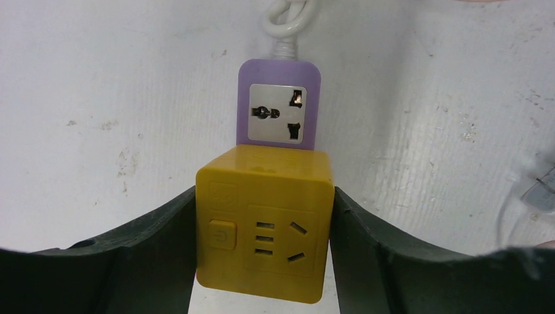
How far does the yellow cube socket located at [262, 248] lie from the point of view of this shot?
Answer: approximately 12.2 centimetres
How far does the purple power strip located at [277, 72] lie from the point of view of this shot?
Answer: approximately 16.3 centimetres
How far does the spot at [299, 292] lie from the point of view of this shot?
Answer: approximately 12.4 centimetres
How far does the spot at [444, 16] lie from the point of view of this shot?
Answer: approximately 17.1 centimetres
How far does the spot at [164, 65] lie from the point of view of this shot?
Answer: approximately 20.4 centimetres
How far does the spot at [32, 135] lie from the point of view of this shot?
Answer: approximately 23.4 centimetres
